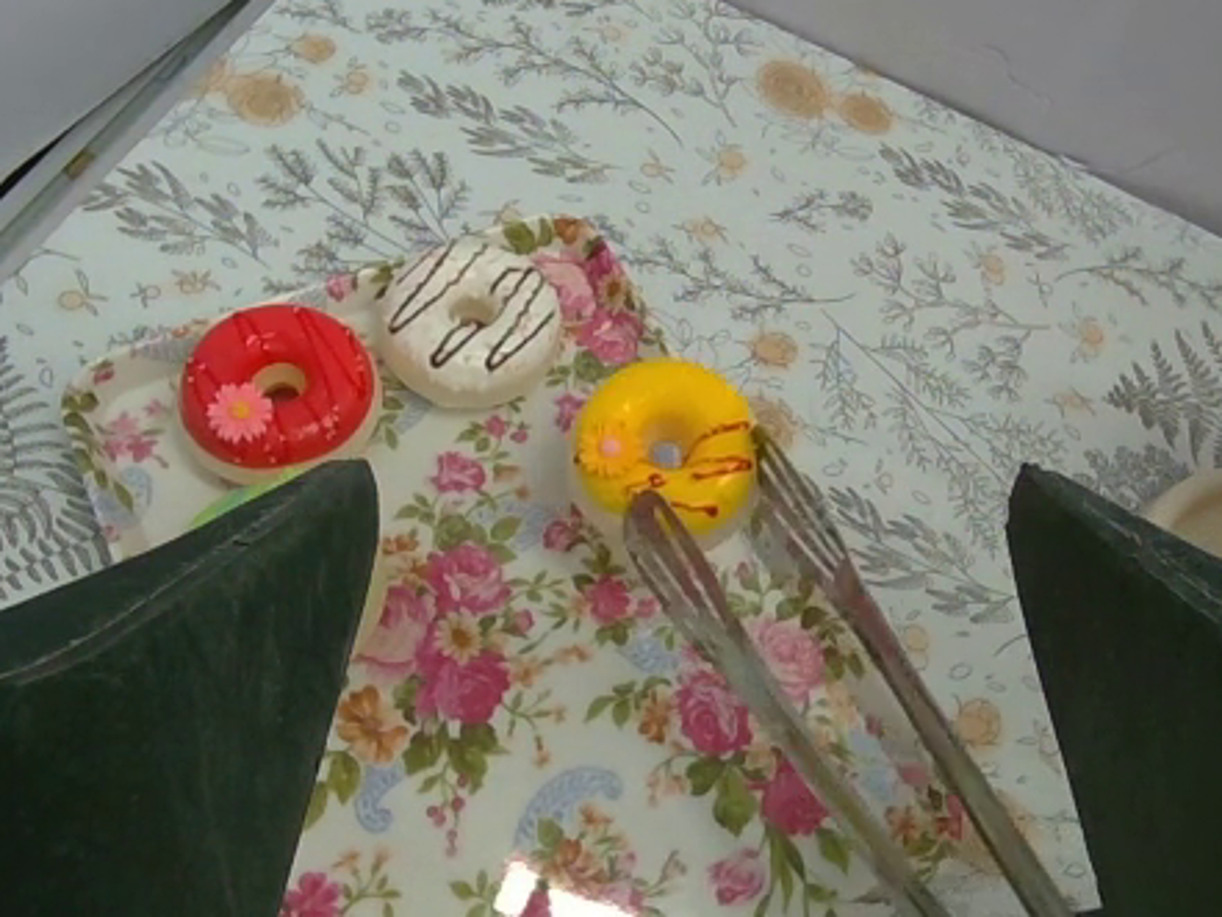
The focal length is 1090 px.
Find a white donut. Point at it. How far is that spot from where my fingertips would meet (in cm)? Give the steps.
Where the fingertips would meet: pixel (694, 493), depth ≈ 14.9 cm
White donut: pixel (469, 317), depth ≈ 40.9 cm
Ahead = object depth − fingertip depth = 40.9 − 14.9 = 26.0 cm
Right of the fingertips ≈ -8.7 cm
Down from the fingertips ≈ -3.5 cm
Total distance = √(ahead² + right² + down²) = √(26.0² + (-8.7)² + (-3.5)²) = 27.6 cm
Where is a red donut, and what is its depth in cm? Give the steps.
Position in the image: (278, 392)
Edges: (180, 414), (373, 361)
Size in the image = √((373 − 180)² + (414 − 361)²) = 200 px
Actual size ≈ 6.5 cm
Depth = focal length × actual size ÷ size in the image = 1090 × 6.5 ÷ 200 = 35.4 cm
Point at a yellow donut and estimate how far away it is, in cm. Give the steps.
Position in the image: (649, 408)
Edges: (576, 424), (754, 465)
Size in the image = √((754 − 576)² + (465 − 424)²) = 183 px
Actual size ≈ 6.4 cm
Depth = focal length × actual size ÷ size in the image = 1090 × 6.4 ÷ 183 = 38.1 cm
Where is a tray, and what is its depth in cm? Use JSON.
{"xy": [544, 779], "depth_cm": 35.8}
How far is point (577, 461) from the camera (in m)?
0.374
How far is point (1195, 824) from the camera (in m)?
0.095
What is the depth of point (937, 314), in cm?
51.1
